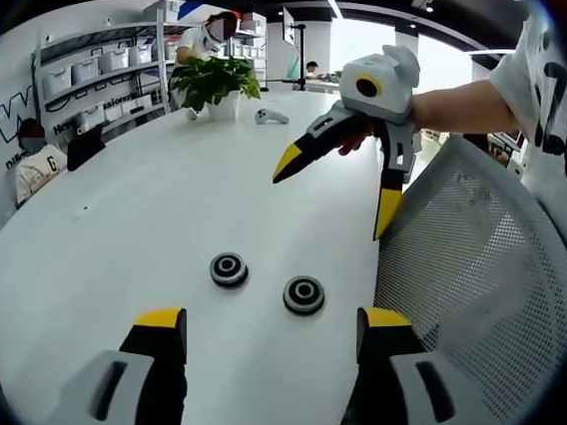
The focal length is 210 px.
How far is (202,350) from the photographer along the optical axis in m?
0.16

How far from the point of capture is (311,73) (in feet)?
12.96

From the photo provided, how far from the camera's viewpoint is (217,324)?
0.19 meters

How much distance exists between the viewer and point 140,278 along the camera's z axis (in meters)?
0.22

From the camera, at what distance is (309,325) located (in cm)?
19.2

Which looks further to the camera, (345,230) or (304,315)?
(345,230)

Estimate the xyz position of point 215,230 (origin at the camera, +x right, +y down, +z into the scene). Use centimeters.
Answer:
(-9.9, 2.7, 29.6)

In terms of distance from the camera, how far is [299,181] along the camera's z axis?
0.41m

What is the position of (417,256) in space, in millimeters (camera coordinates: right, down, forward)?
(170, 55, 224)

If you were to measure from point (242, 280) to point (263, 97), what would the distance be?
54.24 inches

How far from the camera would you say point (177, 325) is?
0.08 m

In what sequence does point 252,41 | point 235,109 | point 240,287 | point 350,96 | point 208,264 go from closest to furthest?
point 350,96 → point 240,287 → point 208,264 → point 235,109 → point 252,41

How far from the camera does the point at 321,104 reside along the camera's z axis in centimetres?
112.1

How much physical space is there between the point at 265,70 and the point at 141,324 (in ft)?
15.65

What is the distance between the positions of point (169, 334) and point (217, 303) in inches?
5.72

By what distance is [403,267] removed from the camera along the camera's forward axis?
9.33 inches

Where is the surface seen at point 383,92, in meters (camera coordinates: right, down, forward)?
(0.096, -0.115, 0.162)

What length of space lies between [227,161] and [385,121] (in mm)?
375

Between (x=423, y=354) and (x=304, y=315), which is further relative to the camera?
(x=304, y=315)

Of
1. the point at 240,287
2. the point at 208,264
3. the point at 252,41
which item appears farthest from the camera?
the point at 252,41

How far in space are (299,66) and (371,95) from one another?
6.812 feet

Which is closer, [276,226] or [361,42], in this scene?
[276,226]

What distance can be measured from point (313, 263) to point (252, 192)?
18.2cm
